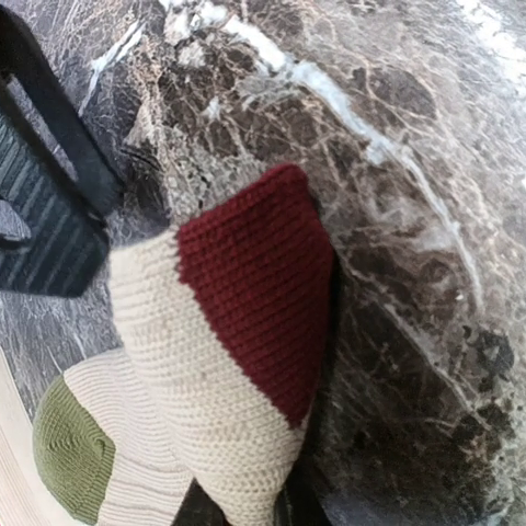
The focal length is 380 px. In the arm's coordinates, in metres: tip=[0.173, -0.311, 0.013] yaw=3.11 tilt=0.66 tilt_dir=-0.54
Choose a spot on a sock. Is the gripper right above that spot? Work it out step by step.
Sock: at (220, 300)
Spot straight below the gripper: (265, 451)
Error right in the image ≈ 0.009 m, after correcting for the viewing angle (in raw pixels, the point is left of the landing spot)
Error up in the image ≈ 0.051 m
Image right, in the arm's axes = (cos(yaw), sin(yaw)) = (cos(3.11), sin(3.11)) = (-1.000, 0.032)
Image up, in the arm's axes = (-sin(yaw), cos(yaw)) = (-0.032, -1.000)
Move = error right * image right + error up * image up = 0.009 * (-1.000, 0.032) + 0.051 * (-0.032, -1.000) = (-0.011, -0.051) m
Goal = tip + move = (0.173, -0.311) + (-0.011, -0.051) = (0.162, -0.362) m
Length of the move = sqrt((-0.011)^2 + (-0.051)^2) = 0.052 m
Lined up (within 0.02 m)? 0.052 >= 0.02, so no
